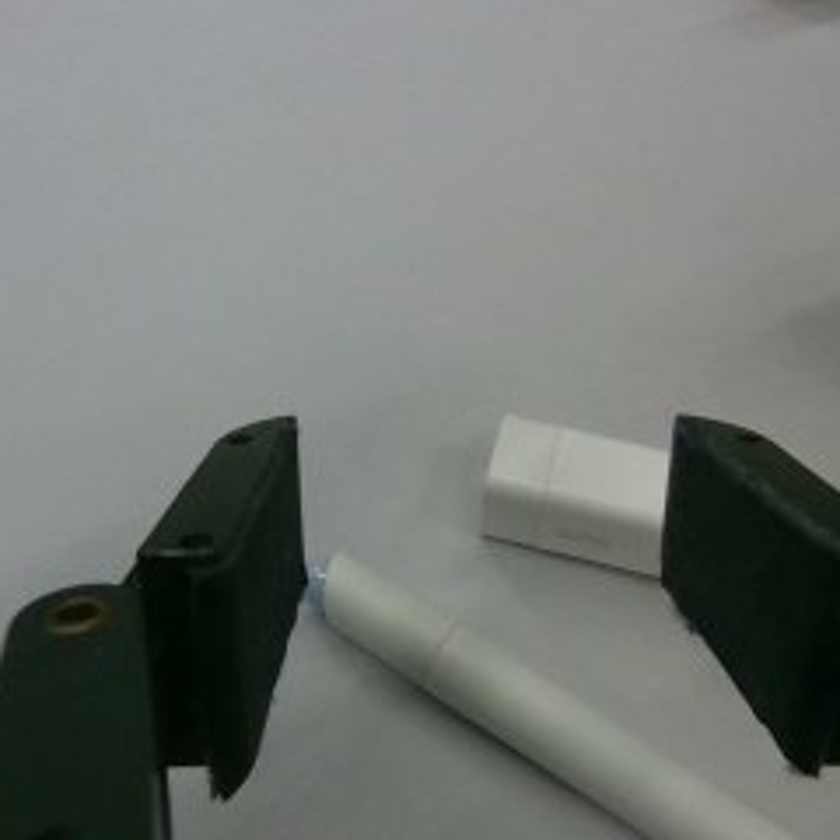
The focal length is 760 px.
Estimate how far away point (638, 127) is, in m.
0.26
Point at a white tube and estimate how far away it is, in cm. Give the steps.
Pixel: (533, 715)
Edges: (521, 751), (561, 689)
Size in pixels = sqrt((561 - 521)^2 + (751 - 689)^2) = 74 px
Actual size: about 1.2 cm
Depth = focal length * actual size / size in pixels = 760 * 1.2 / 74 = 12.3 cm
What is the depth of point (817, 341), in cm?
20.2
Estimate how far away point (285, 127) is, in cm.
25.2
